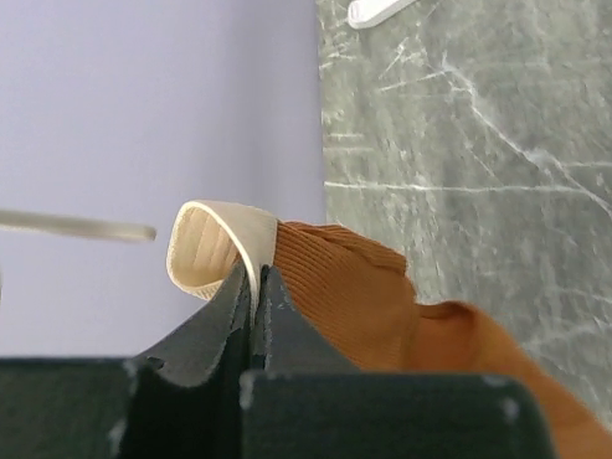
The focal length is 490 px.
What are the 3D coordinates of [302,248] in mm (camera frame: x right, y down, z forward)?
(-1, 7, 170)

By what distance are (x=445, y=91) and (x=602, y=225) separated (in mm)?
198

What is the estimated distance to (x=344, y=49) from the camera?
0.61m

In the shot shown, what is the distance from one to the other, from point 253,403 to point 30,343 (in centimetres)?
45.2

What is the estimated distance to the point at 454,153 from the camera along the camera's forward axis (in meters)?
0.47

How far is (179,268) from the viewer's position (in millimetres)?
156

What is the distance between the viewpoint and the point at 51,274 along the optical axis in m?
0.43

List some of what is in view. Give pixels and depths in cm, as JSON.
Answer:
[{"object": "grey-green marbled table", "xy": [505, 104], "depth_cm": 43.5}, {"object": "ribbed rust-orange fabric underwear", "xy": [381, 303], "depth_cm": 18.7}]

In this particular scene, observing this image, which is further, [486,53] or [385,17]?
[385,17]

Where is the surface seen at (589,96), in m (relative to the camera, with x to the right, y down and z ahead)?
(0.217, -0.103, 0.380)

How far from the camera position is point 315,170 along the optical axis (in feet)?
2.06

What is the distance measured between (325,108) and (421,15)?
16.8 cm

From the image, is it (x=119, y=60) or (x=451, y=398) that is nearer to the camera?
(x=451, y=398)

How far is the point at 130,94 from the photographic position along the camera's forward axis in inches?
19.66

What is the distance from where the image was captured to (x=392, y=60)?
21.52 inches

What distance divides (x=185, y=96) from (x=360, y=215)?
0.24 meters

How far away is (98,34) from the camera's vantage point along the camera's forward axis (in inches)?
19.20

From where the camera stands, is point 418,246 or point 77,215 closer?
point 77,215
